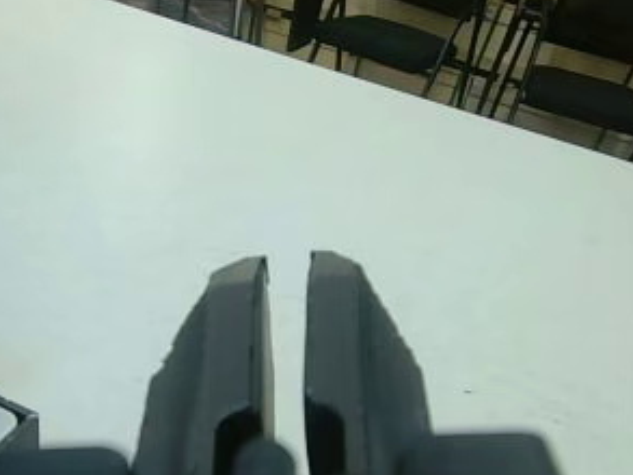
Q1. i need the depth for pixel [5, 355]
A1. 0.233 meters.

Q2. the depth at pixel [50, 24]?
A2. 0.644 meters.

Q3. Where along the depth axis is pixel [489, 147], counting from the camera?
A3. 0.590 meters.

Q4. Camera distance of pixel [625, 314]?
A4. 0.373 meters.

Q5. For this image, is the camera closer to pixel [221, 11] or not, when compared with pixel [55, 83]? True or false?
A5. False.

